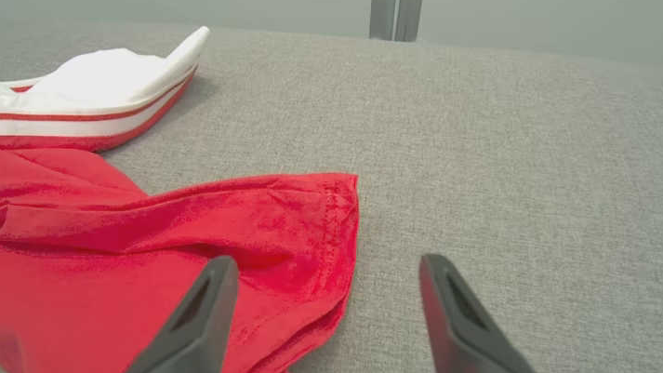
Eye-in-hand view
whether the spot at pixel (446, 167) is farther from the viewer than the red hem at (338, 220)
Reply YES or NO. YES.
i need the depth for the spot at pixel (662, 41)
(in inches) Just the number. 27
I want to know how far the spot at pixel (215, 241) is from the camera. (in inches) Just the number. 8
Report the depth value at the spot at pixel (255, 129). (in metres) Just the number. 0.31
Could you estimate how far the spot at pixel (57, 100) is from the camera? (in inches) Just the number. 11
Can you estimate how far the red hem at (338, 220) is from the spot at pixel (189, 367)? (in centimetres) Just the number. 15
